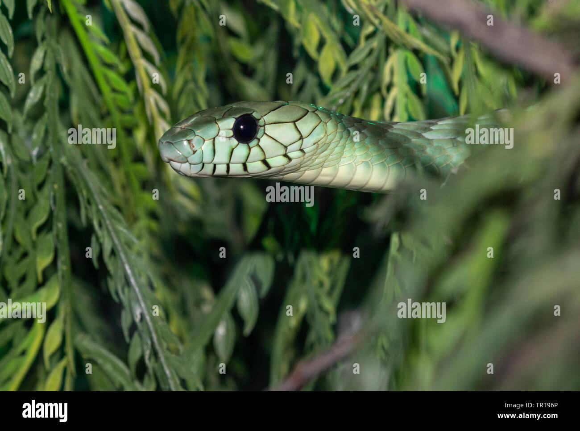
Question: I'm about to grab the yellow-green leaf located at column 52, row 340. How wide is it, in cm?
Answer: 0.5 centimetres.

